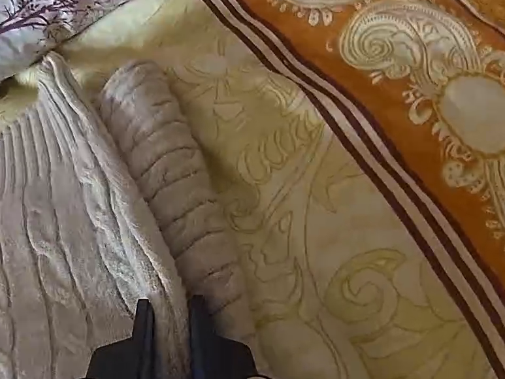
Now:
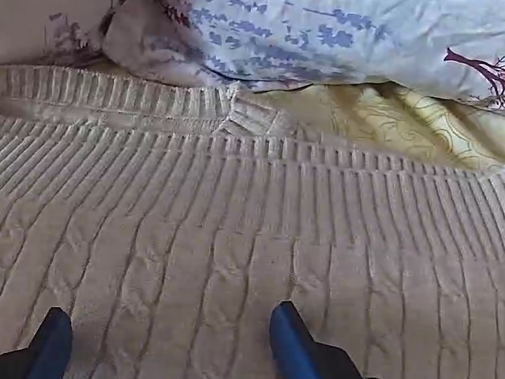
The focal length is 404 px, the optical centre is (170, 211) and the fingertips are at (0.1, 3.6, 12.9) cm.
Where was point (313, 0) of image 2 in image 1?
out of view
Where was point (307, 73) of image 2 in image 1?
out of view
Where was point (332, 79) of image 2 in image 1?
out of view
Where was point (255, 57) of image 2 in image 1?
out of view
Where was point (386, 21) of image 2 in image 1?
out of view
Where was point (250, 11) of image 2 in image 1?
out of view
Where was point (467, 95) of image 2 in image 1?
[32, 46]
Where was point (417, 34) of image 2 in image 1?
out of view
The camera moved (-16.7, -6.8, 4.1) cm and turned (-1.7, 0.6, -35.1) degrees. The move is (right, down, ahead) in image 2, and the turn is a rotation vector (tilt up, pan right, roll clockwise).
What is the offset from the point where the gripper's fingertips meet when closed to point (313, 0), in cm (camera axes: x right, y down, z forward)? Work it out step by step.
Same point in image 1: out of view, so can't triangulate
Depth by eye ≈ 15.6 cm
Right of the camera ≈ 6.4 cm
Down from the camera ≈ -9.5 cm
Offset = (right, down, depth) − fingertips = (6.4, -9.5, 15.6) − (0.1, 3.6, 12.9) = (6.3, -13.1, 2.7) cm
If I closed now, would that point be between the fingertips? no
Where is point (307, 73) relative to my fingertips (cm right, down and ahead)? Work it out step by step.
Same point in image 1: out of view, so can't triangulate
Depth by eye ≈ 19.3 cm
Right of the camera ≈ 7.1 cm
Down from the camera ≈ -7.2 cm
Offset = (right, down, depth) − fingertips = (7.1, -7.2, 19.3) − (0.1, 3.6, 12.9) = (7.0, -10.8, 6.4) cm
If I closed now, would that point be between the fingertips? no
